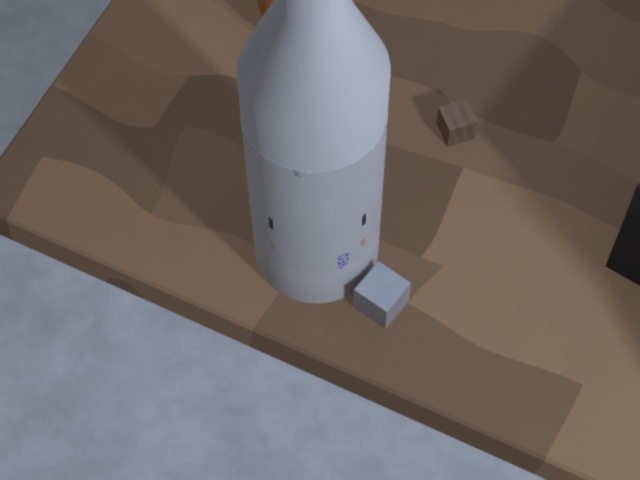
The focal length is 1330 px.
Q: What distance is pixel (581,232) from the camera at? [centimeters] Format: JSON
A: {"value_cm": 82}
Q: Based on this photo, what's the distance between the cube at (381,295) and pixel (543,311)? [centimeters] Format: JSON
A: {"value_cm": 10}
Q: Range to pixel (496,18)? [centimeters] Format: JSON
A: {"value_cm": 90}
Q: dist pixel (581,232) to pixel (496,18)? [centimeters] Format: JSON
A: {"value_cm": 17}
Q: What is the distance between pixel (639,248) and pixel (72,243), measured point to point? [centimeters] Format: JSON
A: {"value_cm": 34}
